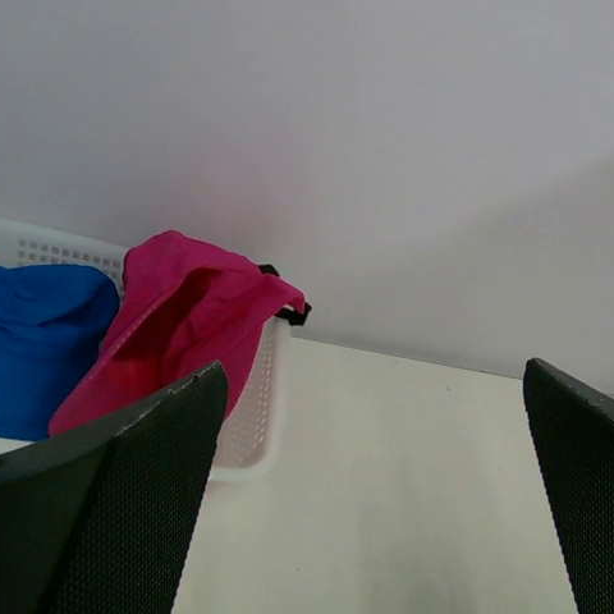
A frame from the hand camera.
Input: How far past the fingertips, in the pointing direction, is the basket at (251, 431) in centimeters?
Output: About 14.9 cm.
Input: Does the basket lie left or right of the jaws?
Output: Left.
Input: Is the blue cloth at (37, 320) at a distance of less than 100 cm from the tips of the gripper fingers? (Y/N)
Output: Y.
